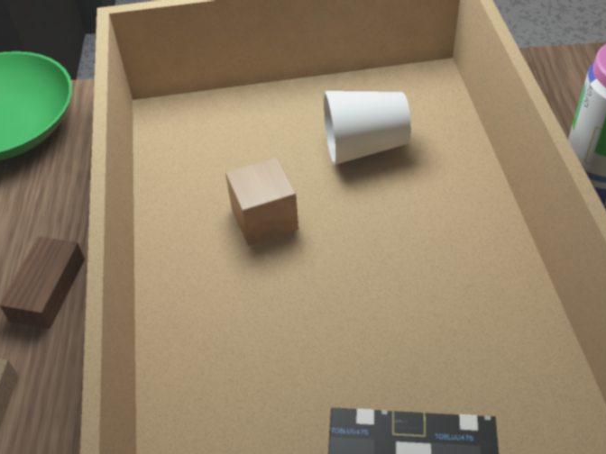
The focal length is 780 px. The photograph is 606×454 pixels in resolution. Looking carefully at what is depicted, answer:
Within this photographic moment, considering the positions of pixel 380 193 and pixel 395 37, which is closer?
pixel 380 193

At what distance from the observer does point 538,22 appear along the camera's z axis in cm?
200.4

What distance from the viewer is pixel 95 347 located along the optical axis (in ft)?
1.788

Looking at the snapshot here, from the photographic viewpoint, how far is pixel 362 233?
2.467 ft

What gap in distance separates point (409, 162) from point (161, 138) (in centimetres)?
27.0

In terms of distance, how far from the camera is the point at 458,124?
84.4cm

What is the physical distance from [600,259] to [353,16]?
0.399 m

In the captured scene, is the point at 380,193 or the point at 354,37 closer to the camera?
the point at 380,193

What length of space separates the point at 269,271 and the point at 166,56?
289 mm

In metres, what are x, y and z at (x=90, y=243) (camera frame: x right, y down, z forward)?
(-0.165, 0.013, 0.606)

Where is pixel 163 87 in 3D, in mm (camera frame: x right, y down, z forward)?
(-159, -159, 888)

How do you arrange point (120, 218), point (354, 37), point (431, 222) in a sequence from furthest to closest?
point (354, 37), point (431, 222), point (120, 218)

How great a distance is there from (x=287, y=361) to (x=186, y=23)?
0.386 m

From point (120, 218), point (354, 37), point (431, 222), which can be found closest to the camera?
point (120, 218)

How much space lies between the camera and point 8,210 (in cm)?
79.6

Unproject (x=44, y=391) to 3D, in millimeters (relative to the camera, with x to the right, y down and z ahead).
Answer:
(-219, 139, 660)

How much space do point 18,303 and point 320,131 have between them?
358 millimetres

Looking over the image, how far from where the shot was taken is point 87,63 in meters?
1.977

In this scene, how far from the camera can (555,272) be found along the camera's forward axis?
2.280ft

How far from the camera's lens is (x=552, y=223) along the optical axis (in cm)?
68.5

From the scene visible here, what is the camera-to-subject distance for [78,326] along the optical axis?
70.1 cm

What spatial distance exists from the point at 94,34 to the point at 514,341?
5.517 ft
